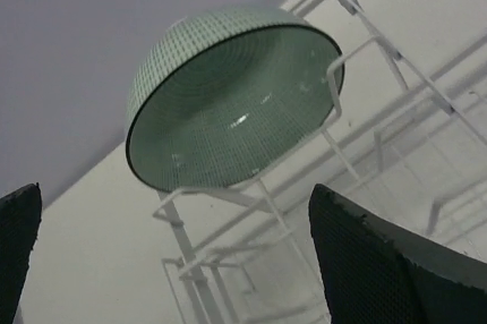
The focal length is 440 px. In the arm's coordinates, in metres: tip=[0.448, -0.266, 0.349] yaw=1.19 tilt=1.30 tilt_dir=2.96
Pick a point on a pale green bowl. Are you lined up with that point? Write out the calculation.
Pale green bowl: at (233, 97)
Spot straight below the gripper: (389, 280)
Gap right in the picture ≈ -0.015 m
Gap up in the picture ≈ 0.079 m
Picture right, in the arm's axes = (cos(yaw), sin(yaw)) = (cos(1.19), sin(1.19)) = (0.372, 0.928)
Picture up, in the arm's axes = (-sin(yaw), cos(yaw)) = (-0.928, 0.372)
Move = gap right · picture right + gap up · picture up = -0.015 · (0.372, 0.928) + 0.079 · (-0.928, 0.372) = (-0.079, 0.015) m
New position = tip + move = (0.448, -0.266) + (-0.079, 0.015) = (0.369, -0.251) m
Distance to move = √((-0.079)² + 0.015²) = 0.080 m
Lined up (within 0.02 m)? 0.080 ≥ 0.02, so no
